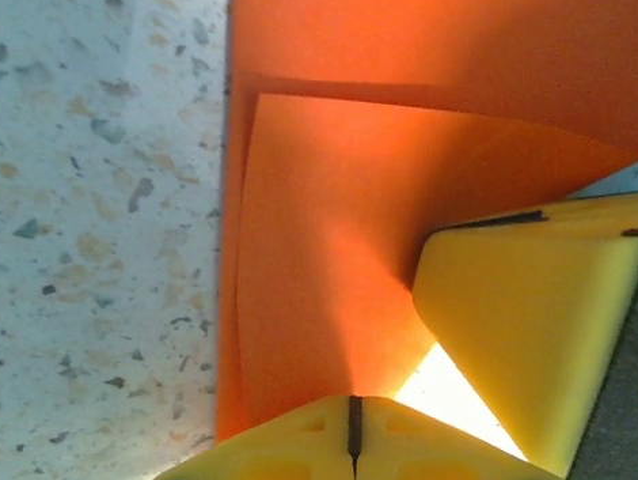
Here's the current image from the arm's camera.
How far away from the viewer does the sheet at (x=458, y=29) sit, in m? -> about 0.085 metres
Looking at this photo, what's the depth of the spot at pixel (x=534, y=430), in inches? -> about 2.8 inches
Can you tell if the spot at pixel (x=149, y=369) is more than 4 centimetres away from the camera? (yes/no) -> yes
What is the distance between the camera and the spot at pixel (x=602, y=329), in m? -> about 0.065 metres
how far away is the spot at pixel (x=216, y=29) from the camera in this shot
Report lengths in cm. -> about 6.9 centimetres
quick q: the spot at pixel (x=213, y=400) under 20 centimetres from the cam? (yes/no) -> yes
